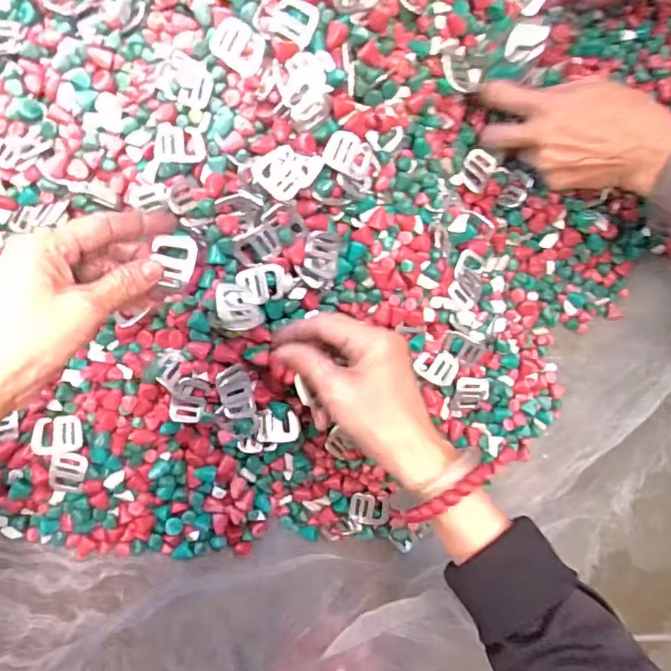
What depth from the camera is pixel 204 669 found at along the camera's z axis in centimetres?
42.7

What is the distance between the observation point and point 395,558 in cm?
47.4

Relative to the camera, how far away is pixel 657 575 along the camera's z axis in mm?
544

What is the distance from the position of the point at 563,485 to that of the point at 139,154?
0.446m

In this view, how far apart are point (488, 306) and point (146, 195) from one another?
0.275 m

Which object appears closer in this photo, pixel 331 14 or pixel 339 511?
pixel 331 14

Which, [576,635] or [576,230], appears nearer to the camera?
[576,635]

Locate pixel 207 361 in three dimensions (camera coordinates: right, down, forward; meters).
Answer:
(-0.092, 0.019, 0.401)

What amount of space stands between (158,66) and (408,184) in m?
0.192

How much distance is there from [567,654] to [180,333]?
309 millimetres

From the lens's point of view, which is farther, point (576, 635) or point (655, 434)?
point (655, 434)

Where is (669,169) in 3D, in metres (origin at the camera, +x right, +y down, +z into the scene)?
(0.223, -0.111, 0.376)

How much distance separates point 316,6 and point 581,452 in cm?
41.7

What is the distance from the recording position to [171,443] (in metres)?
0.429

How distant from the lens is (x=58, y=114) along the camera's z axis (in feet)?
1.248

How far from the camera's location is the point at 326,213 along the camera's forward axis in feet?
1.332

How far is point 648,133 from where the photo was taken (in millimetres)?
379

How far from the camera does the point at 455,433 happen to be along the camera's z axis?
0.484m

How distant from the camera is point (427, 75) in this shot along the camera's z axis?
1.382ft

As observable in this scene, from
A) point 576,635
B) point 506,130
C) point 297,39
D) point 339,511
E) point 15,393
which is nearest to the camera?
point 15,393

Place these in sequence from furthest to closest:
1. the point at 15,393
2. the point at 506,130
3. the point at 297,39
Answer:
the point at 506,130
the point at 297,39
the point at 15,393

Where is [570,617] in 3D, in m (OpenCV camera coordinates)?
(0.129, 0.155, 0.310)

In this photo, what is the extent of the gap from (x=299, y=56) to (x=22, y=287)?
0.234 m
